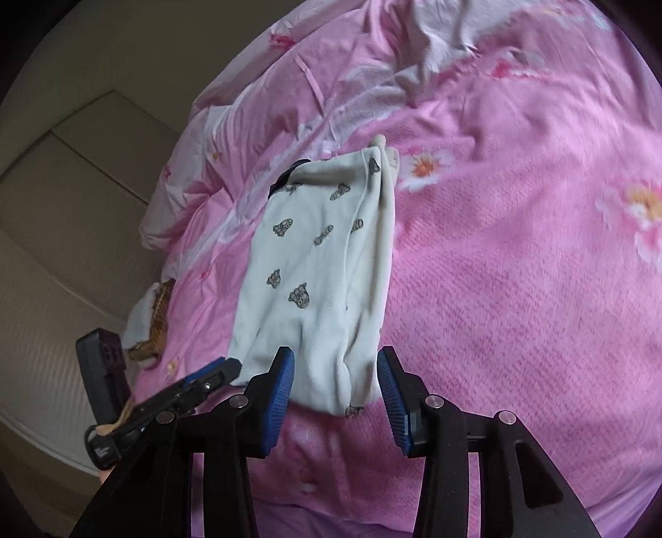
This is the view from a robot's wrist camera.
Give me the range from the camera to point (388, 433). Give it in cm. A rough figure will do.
13 centimetres

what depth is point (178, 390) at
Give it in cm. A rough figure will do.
17 centimetres

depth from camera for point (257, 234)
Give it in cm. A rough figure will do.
27 centimetres

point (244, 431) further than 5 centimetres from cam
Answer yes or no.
yes

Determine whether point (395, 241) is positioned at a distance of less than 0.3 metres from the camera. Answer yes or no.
yes

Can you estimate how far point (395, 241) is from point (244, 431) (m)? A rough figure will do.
0.16 metres

